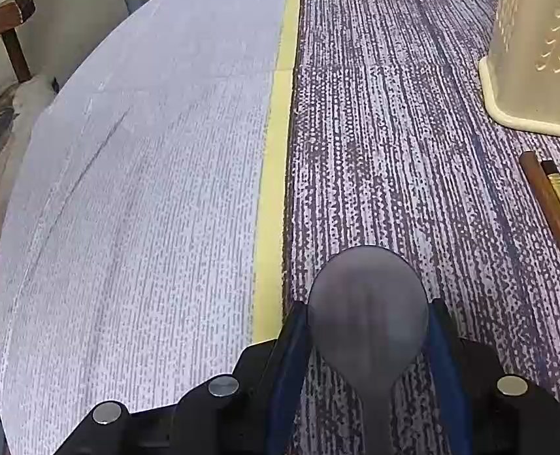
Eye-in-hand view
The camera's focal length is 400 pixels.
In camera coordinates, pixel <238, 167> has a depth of 17.3 centimetres.
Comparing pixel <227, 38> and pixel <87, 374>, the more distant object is pixel <227, 38>.
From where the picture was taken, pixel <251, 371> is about 9.0 centimetres away.
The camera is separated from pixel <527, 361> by 10.9 centimetres.
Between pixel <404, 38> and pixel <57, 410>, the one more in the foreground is pixel <57, 410>.
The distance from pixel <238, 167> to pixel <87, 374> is 10.6 centimetres.
